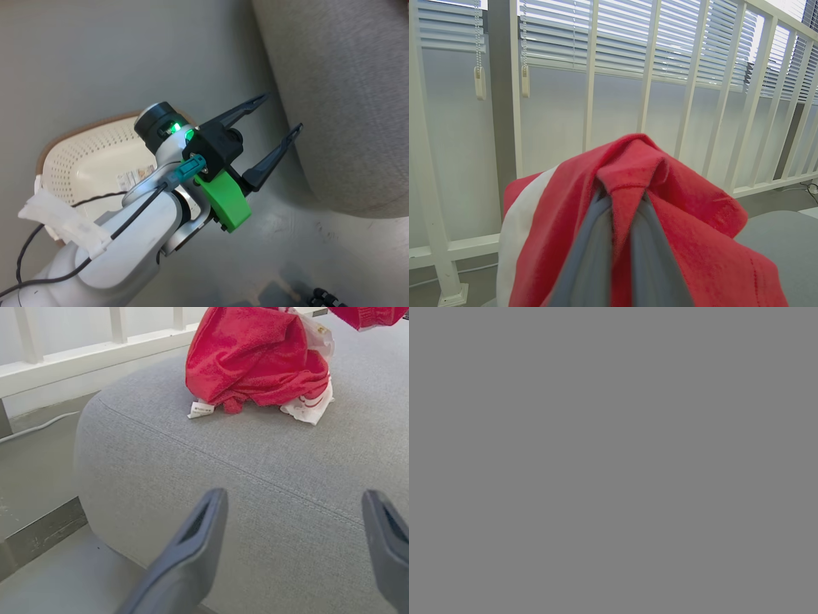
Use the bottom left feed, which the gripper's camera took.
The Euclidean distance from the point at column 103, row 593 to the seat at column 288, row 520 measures 15.7 in.
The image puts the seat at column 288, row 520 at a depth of 12.6 in.
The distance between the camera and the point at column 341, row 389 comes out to 17.2 in.
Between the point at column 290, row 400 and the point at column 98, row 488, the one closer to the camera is the point at column 290, row 400.
